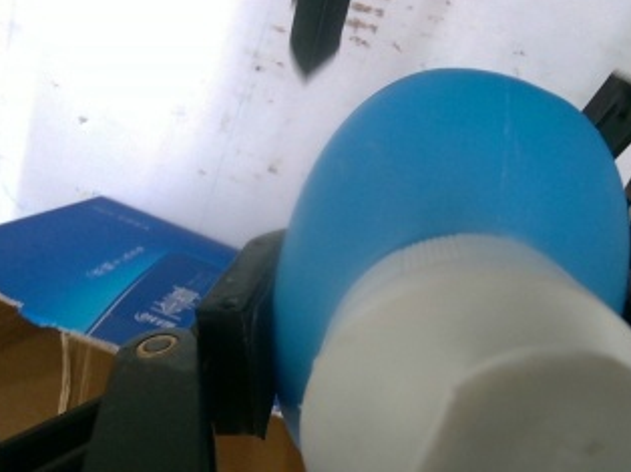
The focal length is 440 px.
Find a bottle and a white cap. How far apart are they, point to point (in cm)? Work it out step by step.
Bottle: pixel (461, 356), depth ≈ 5.4 cm
White cap: pixel (485, 374), depth ≈ 5.2 cm
Offset in the image plane ≈ 0.3 cm
Depth offset = 5.4 - 5.2 = 0.2 cm
Straight-line distance = sqrt(offset in the image plane^2 + depth offset^2) = sqrt(0.3^2 + 0.2^2) = 0.4 cm
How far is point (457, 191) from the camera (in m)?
0.082
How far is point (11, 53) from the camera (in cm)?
33.3
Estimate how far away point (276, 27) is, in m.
0.317
